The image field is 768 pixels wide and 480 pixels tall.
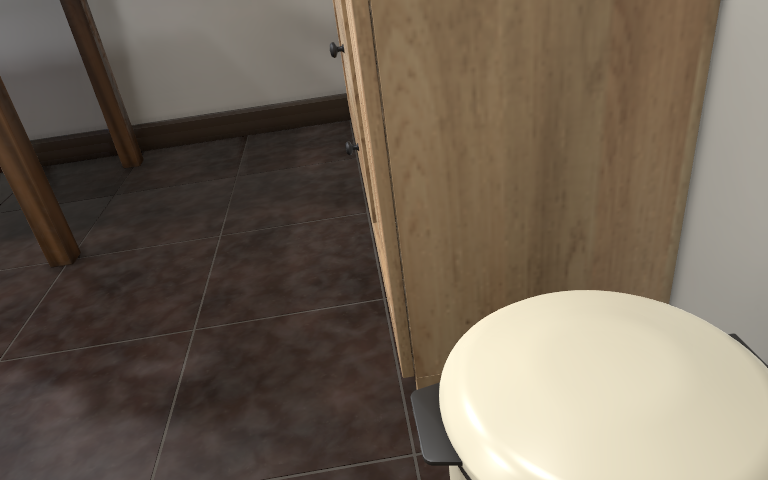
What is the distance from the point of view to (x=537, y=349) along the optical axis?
1.418 ft

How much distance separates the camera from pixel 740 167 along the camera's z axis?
0.647 meters

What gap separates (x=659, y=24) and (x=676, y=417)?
1.522ft

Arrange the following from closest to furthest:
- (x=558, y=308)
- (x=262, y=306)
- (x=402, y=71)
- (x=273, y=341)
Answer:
1. (x=558, y=308)
2. (x=402, y=71)
3. (x=273, y=341)
4. (x=262, y=306)

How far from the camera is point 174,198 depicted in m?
1.730

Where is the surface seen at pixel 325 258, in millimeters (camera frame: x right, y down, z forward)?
(-136, 43, 1327)

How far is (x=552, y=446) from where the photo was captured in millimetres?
366

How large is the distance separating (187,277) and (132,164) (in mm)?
872

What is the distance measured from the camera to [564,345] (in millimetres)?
431

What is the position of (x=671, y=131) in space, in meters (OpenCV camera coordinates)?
(0.357, -0.135, 0.706)

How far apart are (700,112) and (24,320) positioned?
1345 mm

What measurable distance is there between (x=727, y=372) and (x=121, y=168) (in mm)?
2023

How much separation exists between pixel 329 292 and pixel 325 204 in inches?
16.69

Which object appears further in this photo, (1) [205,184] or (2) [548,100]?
(1) [205,184]

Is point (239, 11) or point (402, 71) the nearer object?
point (402, 71)

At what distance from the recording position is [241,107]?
6.967 ft

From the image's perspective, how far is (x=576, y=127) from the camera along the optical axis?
689 millimetres

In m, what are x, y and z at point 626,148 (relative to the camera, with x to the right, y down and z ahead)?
(0.303, -0.114, 0.710)

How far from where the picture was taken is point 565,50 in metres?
0.641

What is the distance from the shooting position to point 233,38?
200.1cm

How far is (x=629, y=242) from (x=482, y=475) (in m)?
0.512

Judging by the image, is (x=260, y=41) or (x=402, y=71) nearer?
(x=402, y=71)

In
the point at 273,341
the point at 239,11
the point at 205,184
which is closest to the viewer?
the point at 273,341
